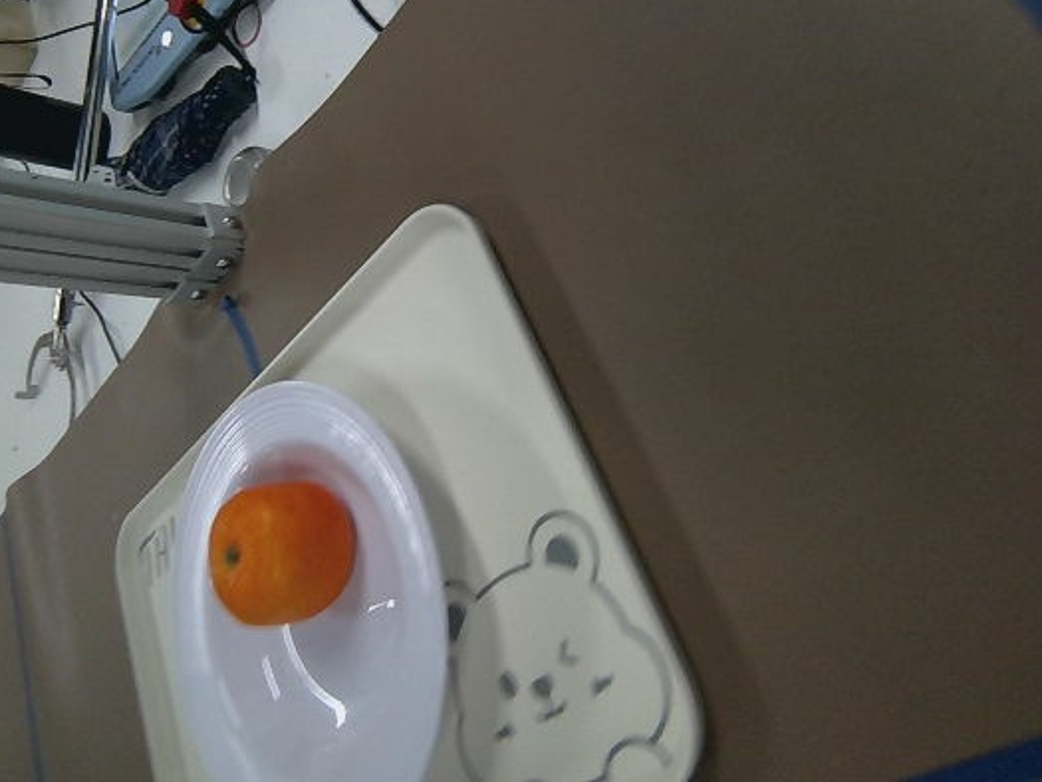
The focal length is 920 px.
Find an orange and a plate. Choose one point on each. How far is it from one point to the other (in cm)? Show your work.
Orange: at (282, 538), depth ≈ 43.4 cm
Plate: at (330, 697), depth ≈ 47.0 cm
Gap in the image plane ≈ 9.3 cm
Depth gap = 47.0 - 43.4 = 3.6 cm
Distance = √(gap in the image plane² + depth gap²) = √(9.3² + 3.6²) = 10.0 cm
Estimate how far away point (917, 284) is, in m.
0.288
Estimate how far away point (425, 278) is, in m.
0.448
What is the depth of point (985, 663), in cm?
26.5
